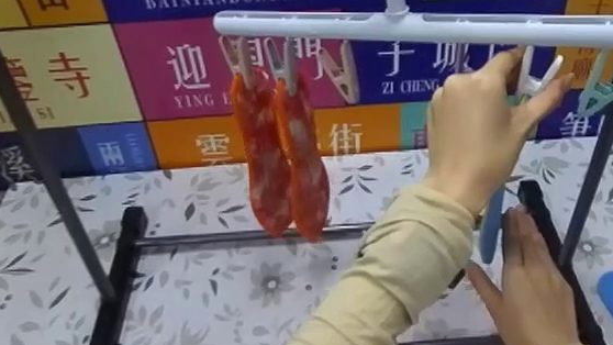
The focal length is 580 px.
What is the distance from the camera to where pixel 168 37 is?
819 millimetres

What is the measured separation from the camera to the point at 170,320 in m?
0.755

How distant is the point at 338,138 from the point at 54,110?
1.420 feet

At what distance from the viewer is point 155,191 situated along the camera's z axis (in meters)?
0.933

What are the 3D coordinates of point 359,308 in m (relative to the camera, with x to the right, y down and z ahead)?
(0.036, 0.089, 0.385)

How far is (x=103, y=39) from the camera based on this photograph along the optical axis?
824 millimetres

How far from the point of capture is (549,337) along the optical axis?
51.0 centimetres

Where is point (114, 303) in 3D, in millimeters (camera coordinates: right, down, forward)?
(-237, 161, 749)

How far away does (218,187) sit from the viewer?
927mm

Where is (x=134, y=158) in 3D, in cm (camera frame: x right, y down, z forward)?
(-27.8, -2.4, 96.9)

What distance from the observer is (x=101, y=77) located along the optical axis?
0.864 metres

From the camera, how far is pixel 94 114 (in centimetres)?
91.1

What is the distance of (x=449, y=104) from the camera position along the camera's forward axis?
0.412 metres
